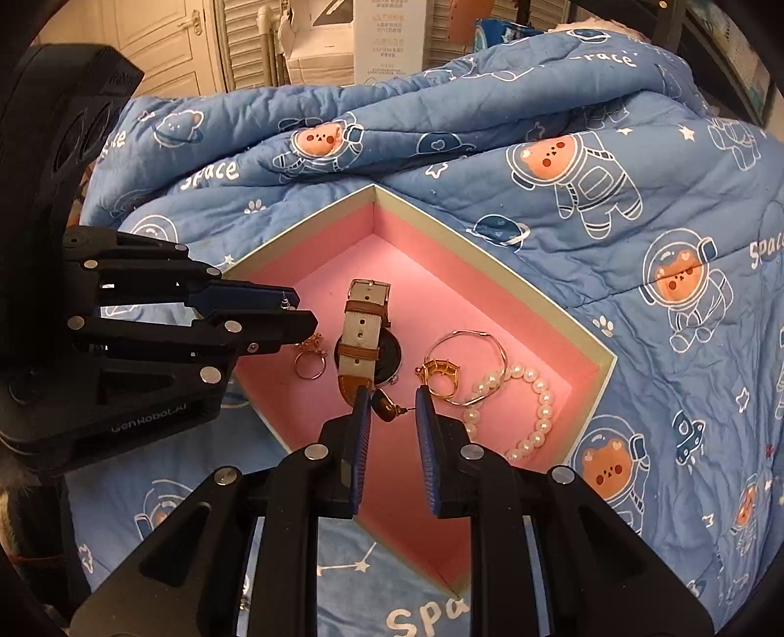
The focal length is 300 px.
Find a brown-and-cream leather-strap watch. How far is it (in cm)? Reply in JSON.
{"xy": [368, 297], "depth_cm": 13.8}
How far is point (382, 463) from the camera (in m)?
0.151
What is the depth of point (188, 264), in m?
0.116
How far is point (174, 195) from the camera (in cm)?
22.2
